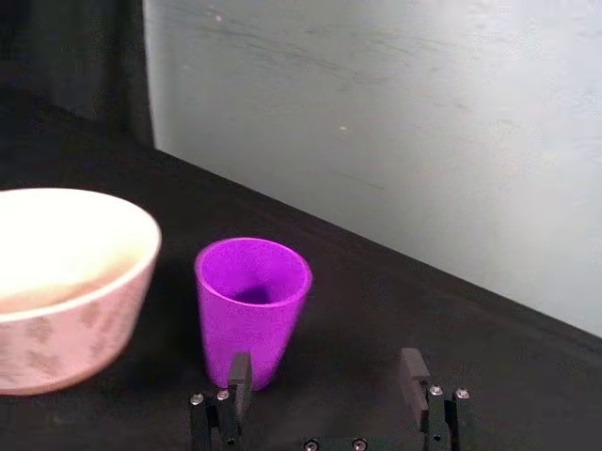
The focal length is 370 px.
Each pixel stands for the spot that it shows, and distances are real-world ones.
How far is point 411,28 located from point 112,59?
61.9 centimetres

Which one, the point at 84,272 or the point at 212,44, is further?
the point at 212,44

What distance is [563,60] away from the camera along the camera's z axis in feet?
1.710

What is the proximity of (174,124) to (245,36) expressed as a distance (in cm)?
30.3

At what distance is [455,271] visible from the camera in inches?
27.92

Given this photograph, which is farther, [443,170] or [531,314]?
[443,170]

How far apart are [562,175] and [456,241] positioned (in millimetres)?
197

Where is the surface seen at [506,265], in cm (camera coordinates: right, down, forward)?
(37.0, 7.1, 66.0)

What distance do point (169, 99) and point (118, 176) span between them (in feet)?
1.691

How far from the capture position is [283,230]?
417 millimetres

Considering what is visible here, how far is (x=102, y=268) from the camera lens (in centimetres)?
27.5

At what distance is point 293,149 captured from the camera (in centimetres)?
78.5

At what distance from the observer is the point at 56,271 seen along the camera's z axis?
0.885 feet

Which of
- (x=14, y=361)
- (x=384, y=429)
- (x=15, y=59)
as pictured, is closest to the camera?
(x=14, y=361)

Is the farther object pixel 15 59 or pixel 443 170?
pixel 15 59

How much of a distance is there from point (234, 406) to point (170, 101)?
35.90 inches

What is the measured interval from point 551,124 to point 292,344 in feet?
1.738

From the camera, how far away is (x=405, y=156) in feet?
2.222

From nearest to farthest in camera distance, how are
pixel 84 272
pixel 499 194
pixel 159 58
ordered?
pixel 84 272 < pixel 499 194 < pixel 159 58

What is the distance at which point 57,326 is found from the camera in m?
0.173

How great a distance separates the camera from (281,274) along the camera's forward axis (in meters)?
0.240

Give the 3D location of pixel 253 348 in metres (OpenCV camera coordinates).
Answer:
(-0.026, 0.068, 0.205)

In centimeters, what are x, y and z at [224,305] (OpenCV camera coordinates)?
(-3.8, 4.0, 18.7)
